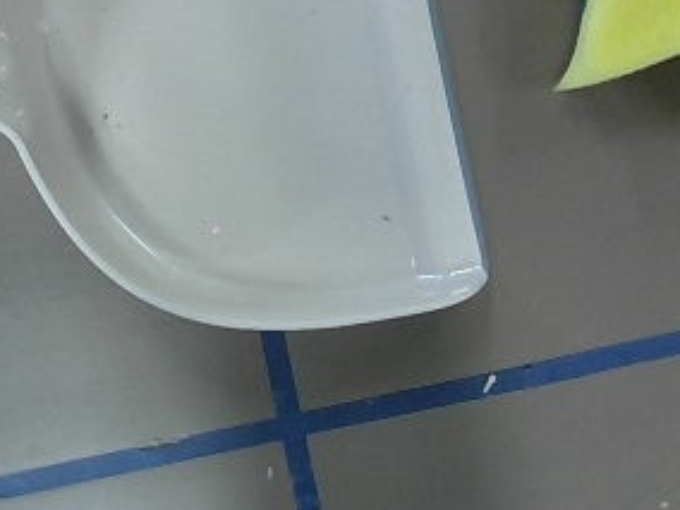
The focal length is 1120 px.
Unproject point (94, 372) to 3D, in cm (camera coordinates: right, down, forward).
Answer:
(-9.9, 4.7, 44.6)

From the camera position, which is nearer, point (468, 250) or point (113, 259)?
point (113, 259)

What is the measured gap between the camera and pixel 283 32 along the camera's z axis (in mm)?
447

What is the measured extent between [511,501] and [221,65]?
0.213 metres

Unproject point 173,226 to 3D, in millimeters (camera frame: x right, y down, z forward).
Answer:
(-66, -12, 444)

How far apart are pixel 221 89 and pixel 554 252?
14.9cm

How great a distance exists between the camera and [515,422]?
0.467 m

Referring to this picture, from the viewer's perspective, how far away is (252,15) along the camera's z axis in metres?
0.445

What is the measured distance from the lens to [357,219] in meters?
0.453

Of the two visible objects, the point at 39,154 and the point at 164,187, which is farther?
the point at 164,187

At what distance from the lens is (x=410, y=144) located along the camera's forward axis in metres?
0.453

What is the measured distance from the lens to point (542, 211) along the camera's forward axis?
0.466 m

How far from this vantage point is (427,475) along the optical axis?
46.3cm

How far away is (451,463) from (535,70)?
162mm

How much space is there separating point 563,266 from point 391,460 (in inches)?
4.15

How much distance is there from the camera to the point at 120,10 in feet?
1.440

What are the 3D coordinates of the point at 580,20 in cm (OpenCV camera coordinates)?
(9.4, -9.3, 46.5)

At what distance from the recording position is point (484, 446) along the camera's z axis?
0.466 metres

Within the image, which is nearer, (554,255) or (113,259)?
(113,259)

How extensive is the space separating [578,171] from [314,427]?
0.148m
